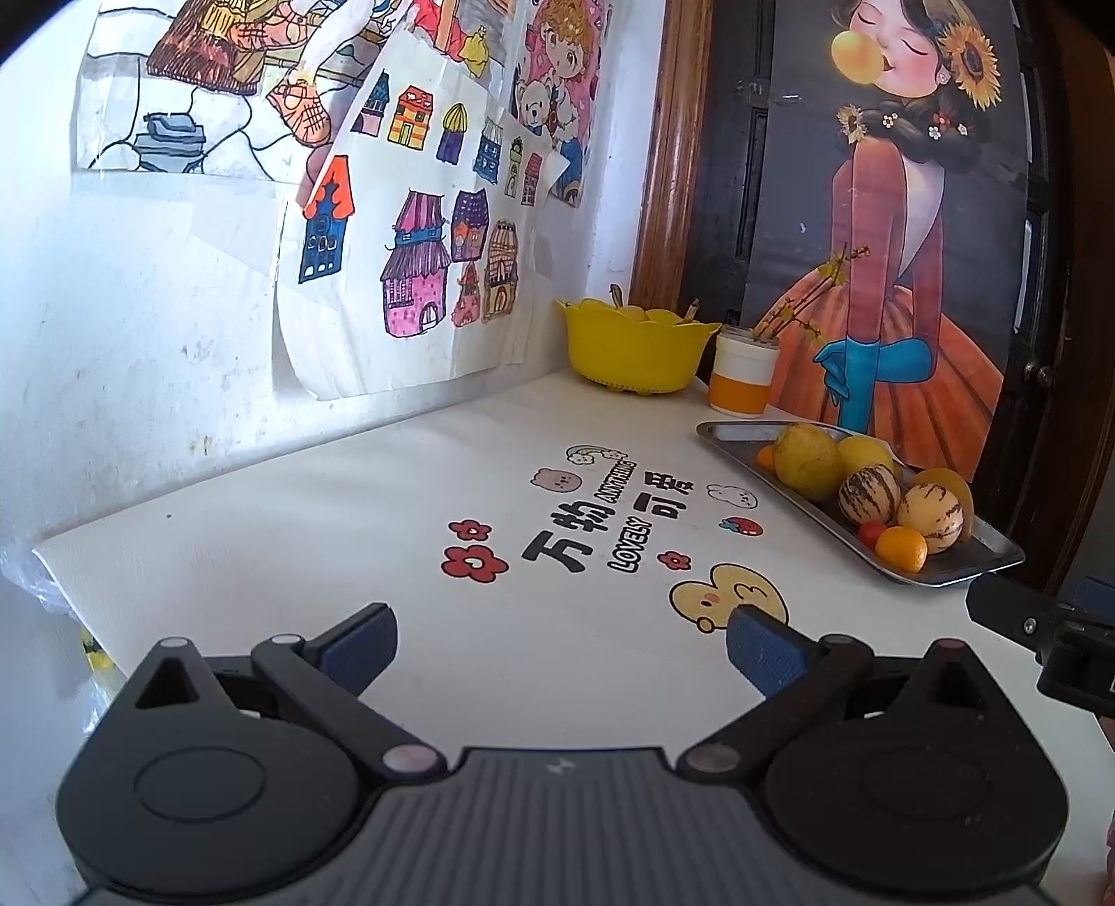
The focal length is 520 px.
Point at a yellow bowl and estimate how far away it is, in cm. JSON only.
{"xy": [621, 350], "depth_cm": 57.6}
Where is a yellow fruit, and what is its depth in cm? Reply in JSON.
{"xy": [900, 546], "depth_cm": 26.1}
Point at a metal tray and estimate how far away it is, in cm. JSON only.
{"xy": [962, 555], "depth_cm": 30.0}
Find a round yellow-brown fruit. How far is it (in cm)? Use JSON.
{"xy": [931, 511], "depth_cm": 28.5}
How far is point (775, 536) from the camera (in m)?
0.31
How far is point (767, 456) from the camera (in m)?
0.40
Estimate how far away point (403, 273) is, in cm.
33.4
